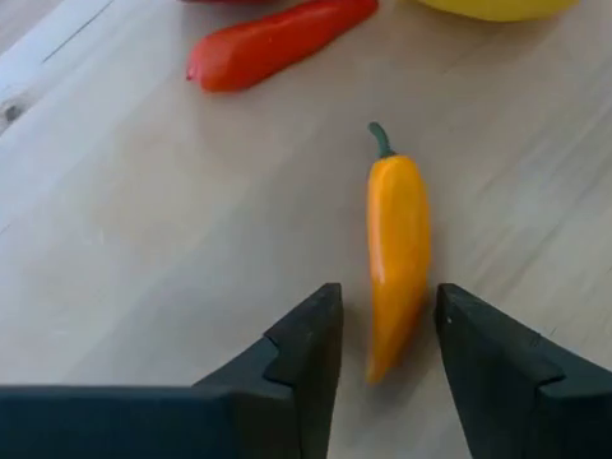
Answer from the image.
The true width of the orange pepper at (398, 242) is 0.6 in.
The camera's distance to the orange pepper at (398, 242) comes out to 4.0 in.
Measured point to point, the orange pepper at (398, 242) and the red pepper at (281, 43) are 2.5 in apart.
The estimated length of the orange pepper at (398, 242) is 2.1 in.
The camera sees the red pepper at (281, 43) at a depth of 4.5 in.
